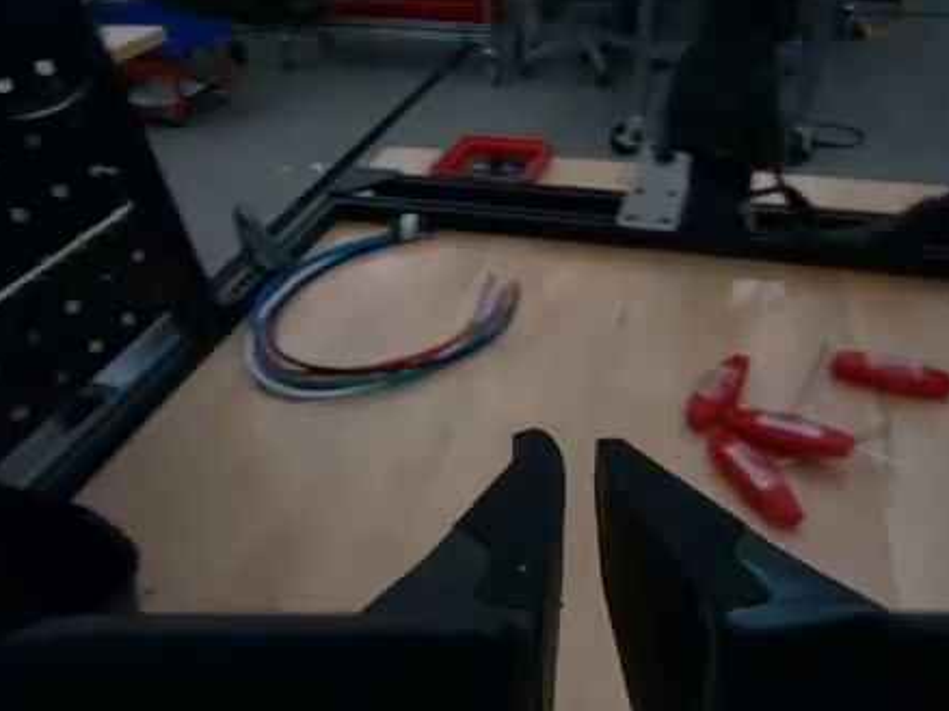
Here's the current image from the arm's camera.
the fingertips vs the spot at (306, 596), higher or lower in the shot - higher
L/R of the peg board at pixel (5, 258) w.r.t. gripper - left
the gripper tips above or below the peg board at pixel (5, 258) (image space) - below
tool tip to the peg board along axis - 0.292 m
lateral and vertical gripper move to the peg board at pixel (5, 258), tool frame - left by 0.301 m, down by 0.030 m
